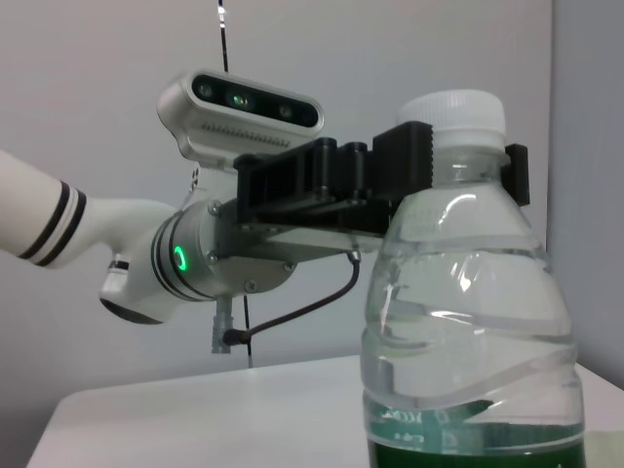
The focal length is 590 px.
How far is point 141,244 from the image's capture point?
1.250 feet

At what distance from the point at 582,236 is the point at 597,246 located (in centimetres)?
2.8

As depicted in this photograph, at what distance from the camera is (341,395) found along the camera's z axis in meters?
0.64

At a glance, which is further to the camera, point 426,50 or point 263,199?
point 426,50

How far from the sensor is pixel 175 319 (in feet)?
2.28

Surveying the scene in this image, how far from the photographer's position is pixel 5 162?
0.36m

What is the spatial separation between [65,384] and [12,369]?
0.06 meters

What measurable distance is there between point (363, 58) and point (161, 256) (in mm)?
442

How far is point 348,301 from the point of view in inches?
29.14

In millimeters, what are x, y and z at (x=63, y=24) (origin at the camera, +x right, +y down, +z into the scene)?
(-263, -218, 615)

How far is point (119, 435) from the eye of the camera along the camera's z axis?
0.57 meters

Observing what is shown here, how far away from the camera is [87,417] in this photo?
612mm

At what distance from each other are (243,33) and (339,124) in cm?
14.7

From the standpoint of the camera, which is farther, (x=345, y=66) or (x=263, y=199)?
(x=345, y=66)

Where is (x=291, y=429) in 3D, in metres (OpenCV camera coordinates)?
(-0.027, 0.186, 0.570)

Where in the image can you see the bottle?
[468,323]

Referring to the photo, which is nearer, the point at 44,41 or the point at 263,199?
the point at 263,199

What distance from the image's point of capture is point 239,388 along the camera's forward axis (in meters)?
0.67
